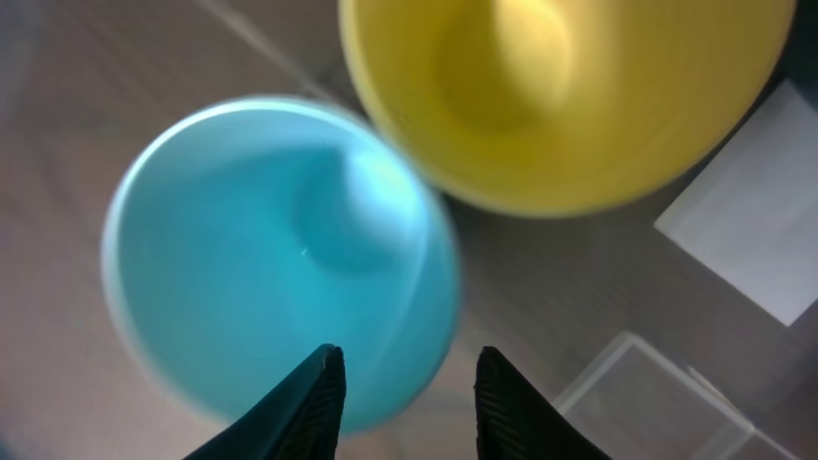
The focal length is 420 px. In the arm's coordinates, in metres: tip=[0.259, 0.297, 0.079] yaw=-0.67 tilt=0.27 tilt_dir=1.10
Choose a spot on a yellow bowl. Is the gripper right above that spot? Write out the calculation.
Yellow bowl: at (552, 102)
Spot straight below the gripper: (417, 275)
Offset right in the image ≈ 0.052 m
Offset up in the image ≈ 0.072 m
Image right, in the arm's axes = (cos(yaw), sin(yaw)) = (cos(-0.67), sin(-0.67)) = (0.784, -0.621)
Image up, in the arm's axes = (-sin(yaw), cos(yaw)) = (0.621, 0.784)
Move = offset right · image right + offset up · image up = 0.052 · (0.784, -0.621) + 0.072 · (0.621, 0.784) = (0.085, 0.024) m
Target = tip + move = (0.259, 0.297) + (0.085, 0.024) = (0.344, 0.321) m
Distance to move = √(0.085² + 0.024²) = 0.088 m
Lined up (within 0.02 m)? 0.088 ≥ 0.02, so no
